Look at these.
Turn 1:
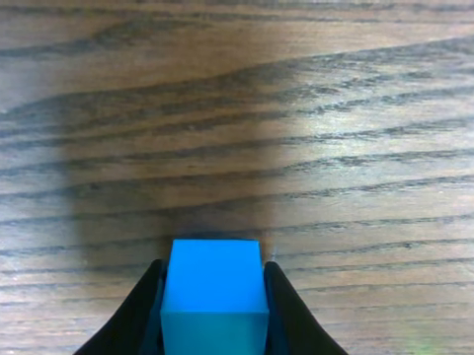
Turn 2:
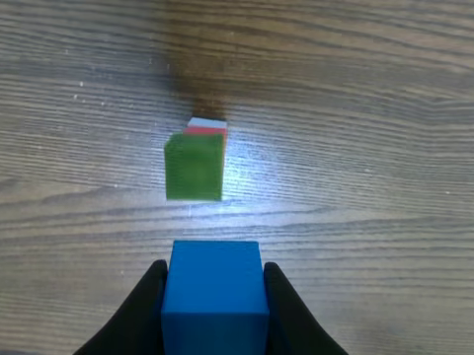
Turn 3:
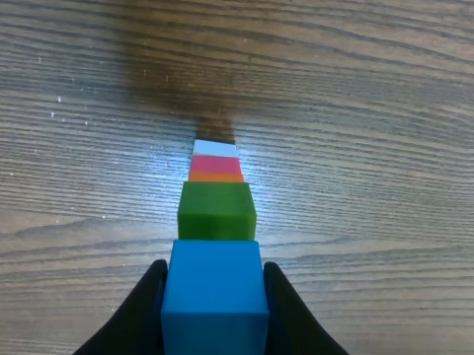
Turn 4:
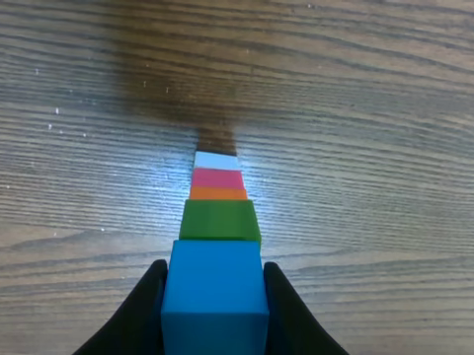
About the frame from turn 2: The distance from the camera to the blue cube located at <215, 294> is 0.079 m.
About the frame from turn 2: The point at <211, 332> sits 0.077 m from the camera.
